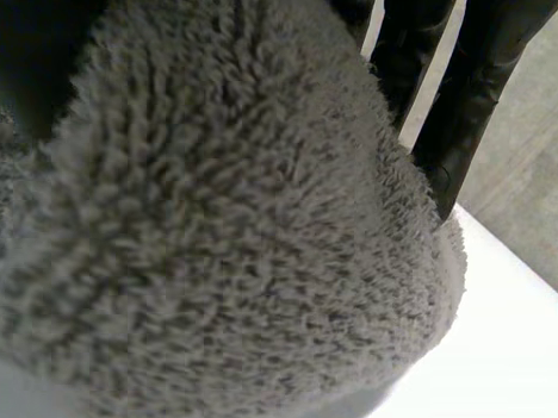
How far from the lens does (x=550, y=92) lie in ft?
1.991

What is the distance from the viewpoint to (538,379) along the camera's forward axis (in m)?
0.273

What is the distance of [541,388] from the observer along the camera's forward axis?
26.3 centimetres

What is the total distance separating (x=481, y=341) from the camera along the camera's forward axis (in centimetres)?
26.3

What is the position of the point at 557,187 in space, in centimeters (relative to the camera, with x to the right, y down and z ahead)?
(35.4, -2.7, 59.5)

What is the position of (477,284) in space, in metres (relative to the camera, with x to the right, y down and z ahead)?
(0.151, 0.057, 0.356)

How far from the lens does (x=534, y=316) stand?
387 mm

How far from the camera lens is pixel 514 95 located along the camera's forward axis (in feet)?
2.072

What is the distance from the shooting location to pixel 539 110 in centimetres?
61.3

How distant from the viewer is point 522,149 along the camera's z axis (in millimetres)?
622

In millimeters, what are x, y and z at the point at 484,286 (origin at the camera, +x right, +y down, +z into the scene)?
(159, 60, 362)

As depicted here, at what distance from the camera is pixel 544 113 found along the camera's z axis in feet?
1.999
